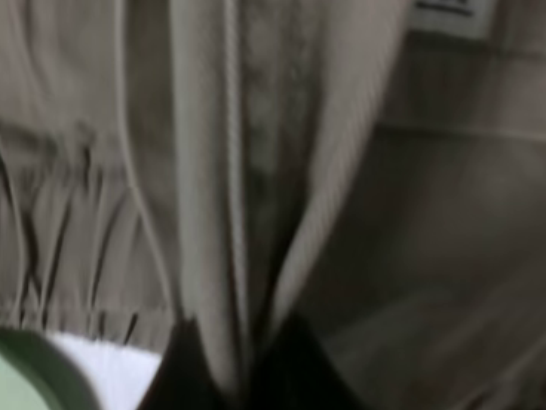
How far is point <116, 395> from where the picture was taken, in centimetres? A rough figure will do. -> Somewhere near 28 centimetres.
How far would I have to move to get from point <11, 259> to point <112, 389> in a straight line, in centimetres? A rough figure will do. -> Roughly 5 centimetres.
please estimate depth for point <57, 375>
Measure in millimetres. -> The camera is 287 millimetres from point <57, 375>.
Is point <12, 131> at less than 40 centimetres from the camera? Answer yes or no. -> Yes.
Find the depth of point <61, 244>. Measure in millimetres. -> It's about 266 millimetres away.
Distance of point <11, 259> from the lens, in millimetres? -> Estimated at 271 millimetres.
